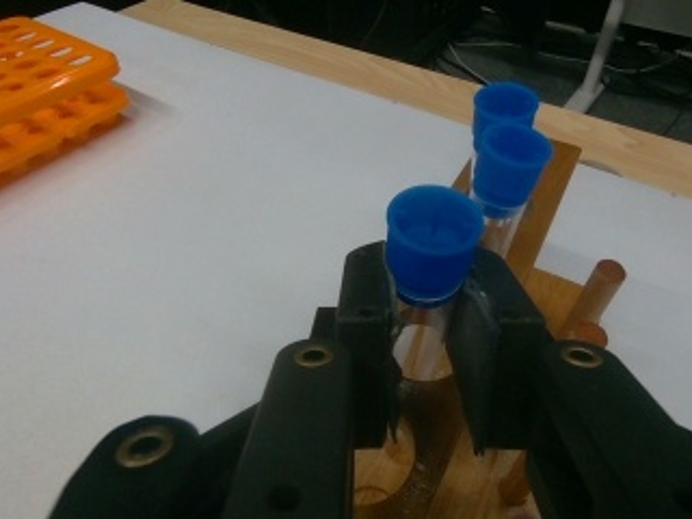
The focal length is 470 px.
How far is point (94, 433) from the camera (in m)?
0.190
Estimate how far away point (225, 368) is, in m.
0.210
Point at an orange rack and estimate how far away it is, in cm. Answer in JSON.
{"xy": [16, 91], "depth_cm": 28.0}
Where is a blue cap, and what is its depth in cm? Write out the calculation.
Position in the image: (515, 152)
Edge pixels: (478, 156), (534, 184)
Apparent span = √((534 − 478)² + (184 − 156)²) = 63 px
Actual span ≈ 1.4 cm
Distance = focal length × actual span / apparent span = 470 × 1.4 / 63 = 10.4 cm
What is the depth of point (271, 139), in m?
0.329
